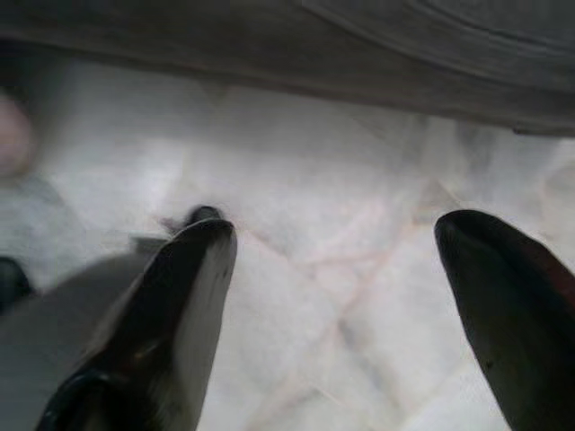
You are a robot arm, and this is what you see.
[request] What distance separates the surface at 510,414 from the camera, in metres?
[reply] 0.071 m.
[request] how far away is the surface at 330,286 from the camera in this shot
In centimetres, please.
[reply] 66.1 cm.
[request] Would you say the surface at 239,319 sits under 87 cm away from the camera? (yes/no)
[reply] Yes.
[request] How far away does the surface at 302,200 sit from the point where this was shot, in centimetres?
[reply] 62.8 cm.
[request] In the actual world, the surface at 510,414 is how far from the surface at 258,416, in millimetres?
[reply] 688 mm.
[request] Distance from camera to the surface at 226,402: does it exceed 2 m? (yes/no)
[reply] No.
